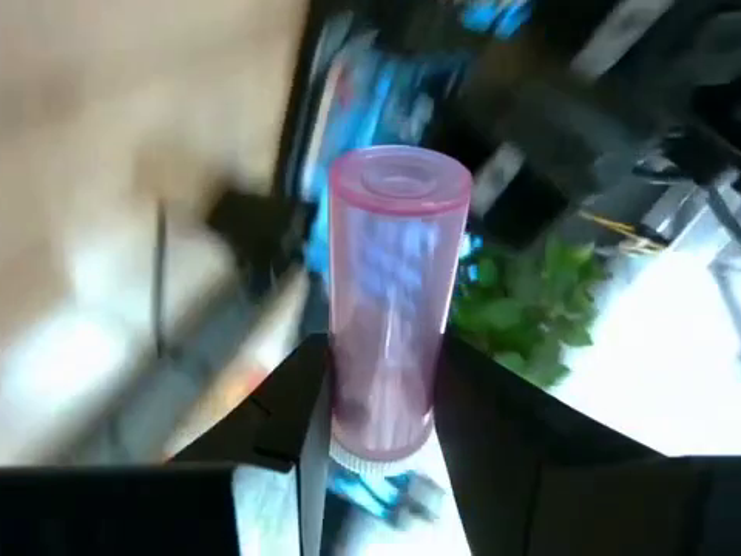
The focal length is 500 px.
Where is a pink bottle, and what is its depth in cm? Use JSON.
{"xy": [400, 186], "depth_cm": 8.3}
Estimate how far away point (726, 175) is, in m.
0.177
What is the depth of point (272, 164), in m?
0.676
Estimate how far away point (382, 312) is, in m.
0.089
